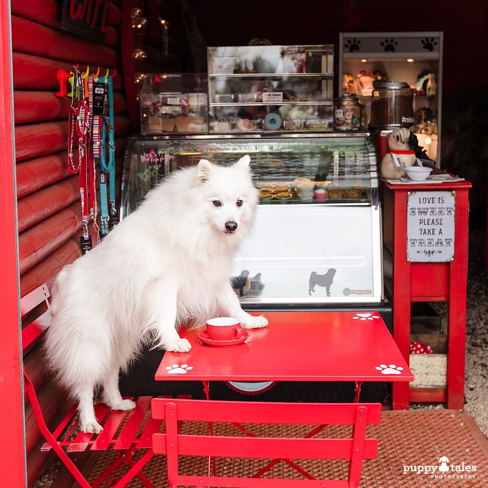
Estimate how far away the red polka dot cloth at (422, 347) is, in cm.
411.3
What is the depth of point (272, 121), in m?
4.602
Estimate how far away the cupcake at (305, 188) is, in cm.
428.1
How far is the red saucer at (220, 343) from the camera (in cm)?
269.7
